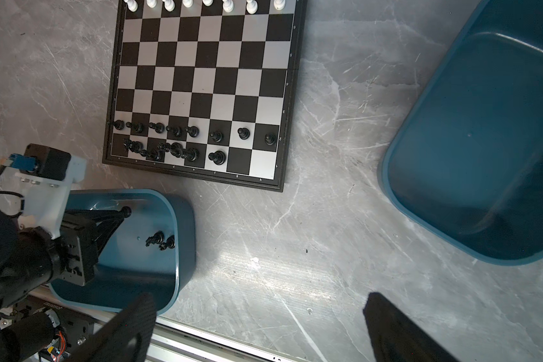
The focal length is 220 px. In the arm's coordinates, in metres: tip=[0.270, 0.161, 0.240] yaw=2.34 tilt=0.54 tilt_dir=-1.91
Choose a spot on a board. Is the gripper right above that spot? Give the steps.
Board: pixel (205, 65)
Where the gripper would land: (297, 219)
Error right in the picture ~ -0.135 m
Error up in the picture ~ 0.217 m
Picture right, in the arm's axes = (cos(yaw), sin(yaw)) = (cos(2.34), sin(2.34)) = (-0.696, 0.718)
Picture up, in the arm's axes = (-sin(yaw), cos(yaw)) = (-0.718, -0.696)
Move = error right * picture right + error up * picture up = -0.135 * (-0.696, 0.718) + 0.217 * (-0.718, -0.696) = (-0.062, -0.248) m
New position = tip + move = (0.270, 0.161) + (-0.062, -0.248) = (0.208, -0.087) m
Distance to move = sqrt((-0.062)**2 + (-0.248)**2) = 0.256 m
Lined up (within 0.02 m)? 0.256 >= 0.02, so no
